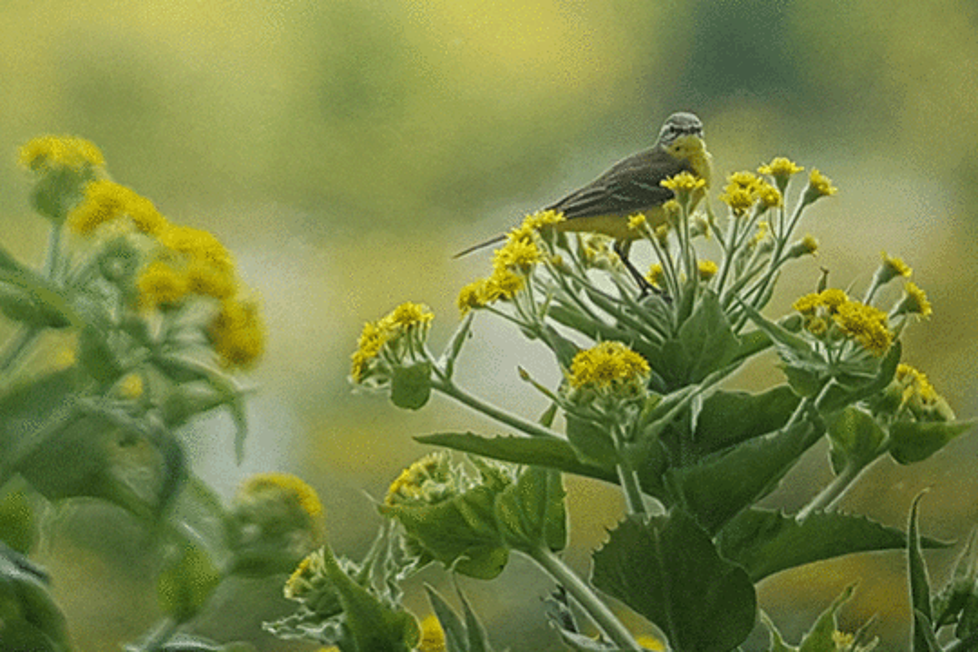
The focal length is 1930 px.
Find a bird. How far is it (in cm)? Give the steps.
Location: (632, 189)
Opposite edges: (455, 256), (703, 140)
Apparent size = sqrt((703 - 455)^2 + (256 - 140)^2) = 274 px
Actual size ≈ 16.7 cm
Distance from the camera = focal length * actual size / apparent size = 1930 * 16.7 / 274 = 117.6 cm
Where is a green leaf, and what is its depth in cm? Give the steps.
Location: (544, 457)
Opposite edges: (415, 437), (660, 479)
Apparent size = sqrt((660 - 415)^2 + (479 - 437)^2) = 249 px
Actual size ≈ 12.3 cm
Distance from the camera = focal length * actual size / apparent size = 1930 * 12.3 / 249 = 95.3 cm
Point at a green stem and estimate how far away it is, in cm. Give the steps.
Location: (491, 410)
Opposite edges: (431, 381), (558, 437)
Apparent size = sqrt((558 - 431)^2 + (437 - 381)^2) = 139 px
Actual size ≈ 7.2 cm
Distance from the camera = focal length * actual size / apparent size = 1930 * 7.2 / 139 = 100.0 cm
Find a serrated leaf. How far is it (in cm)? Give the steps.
Location: (803, 540)
Opposite edges: (718, 544), (949, 544)
Apparent size = 949 - 718 = 231 px
Actual size ≈ 11.5 cm
Distance from the camera = focal length * actual size / apparent size = 1930 * 11.5 / 231 = 96.1 cm
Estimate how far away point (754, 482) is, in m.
0.944
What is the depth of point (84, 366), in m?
0.854
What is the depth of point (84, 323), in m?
0.848
